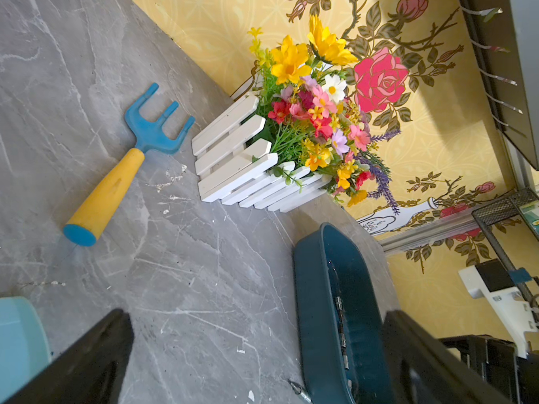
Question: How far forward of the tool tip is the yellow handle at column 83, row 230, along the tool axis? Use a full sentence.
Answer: Moving straight along its axis, the tool tip reaches the level of the yellow handle after 10.0 cm.

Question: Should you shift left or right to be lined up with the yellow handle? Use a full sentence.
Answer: To center on the yellow handle, the arm must translate left.

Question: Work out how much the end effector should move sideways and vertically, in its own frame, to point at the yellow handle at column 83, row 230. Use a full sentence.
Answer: The gripper should go 12.9 cm to the left and 3.8 cm down.

